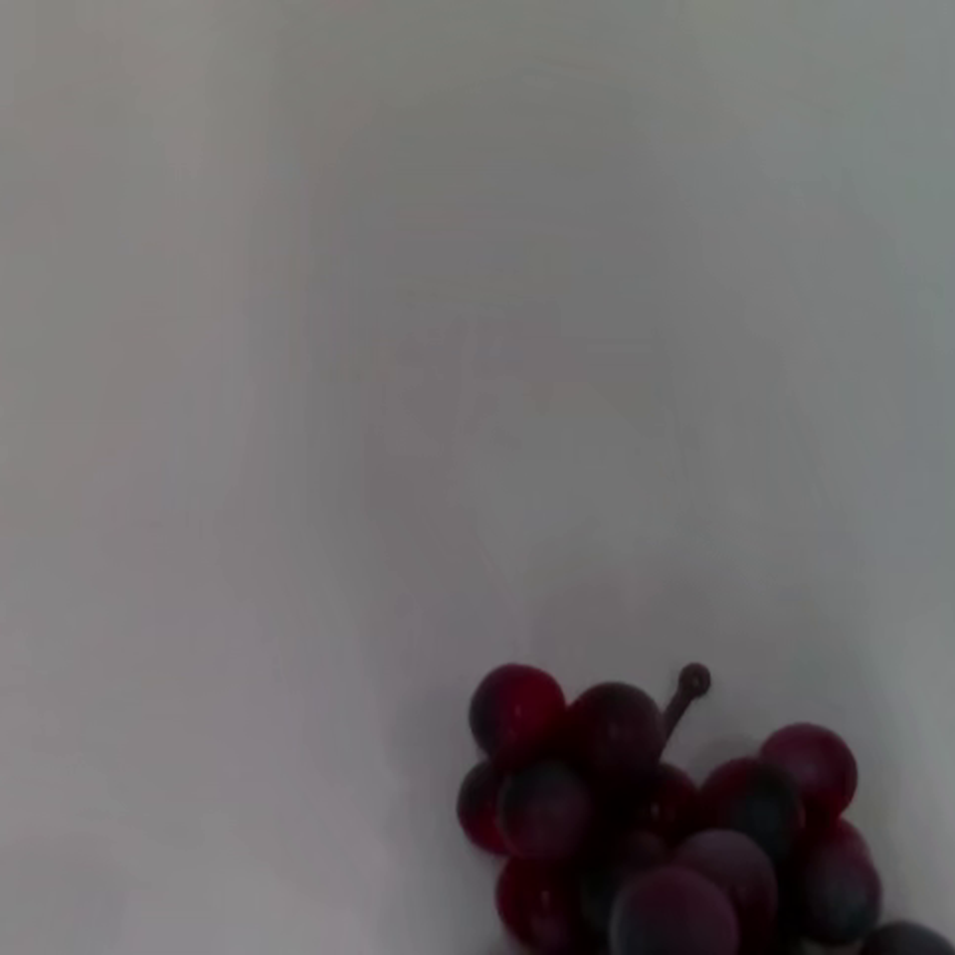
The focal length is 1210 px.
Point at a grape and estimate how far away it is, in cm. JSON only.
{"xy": [516, 705], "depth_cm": 21.6}
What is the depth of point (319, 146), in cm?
27.9
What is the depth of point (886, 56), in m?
0.276
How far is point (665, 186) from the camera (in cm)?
27.1
